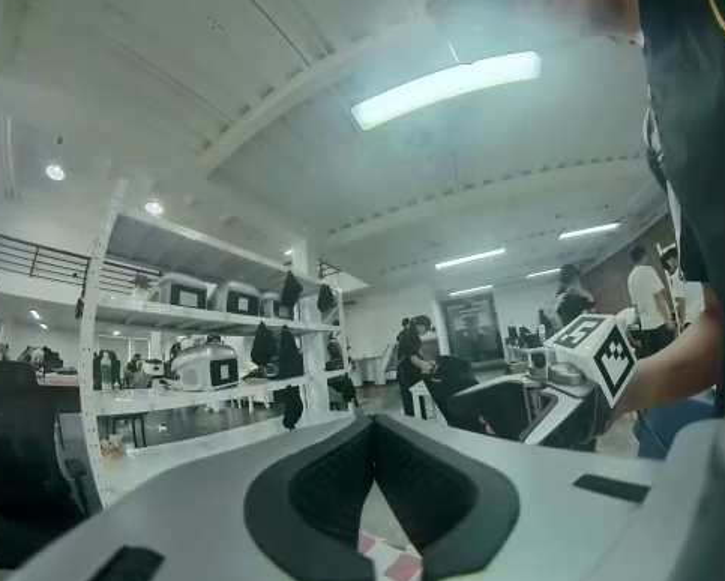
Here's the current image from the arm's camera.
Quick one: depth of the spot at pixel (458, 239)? The spot at pixel (458, 239) sits about 3807 mm away.
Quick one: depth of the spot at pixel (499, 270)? The spot at pixel (499, 270) sits about 5155 mm away.
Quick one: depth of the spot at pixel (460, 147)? The spot at pixel (460, 147) sits about 1971 mm away.
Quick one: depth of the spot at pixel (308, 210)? The spot at pixel (308, 210) sits about 2773 mm away.
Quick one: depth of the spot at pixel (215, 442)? The spot at pixel (215, 442) sits about 1194 mm away.
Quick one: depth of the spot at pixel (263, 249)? The spot at pixel (263, 249) sits about 3648 mm away.
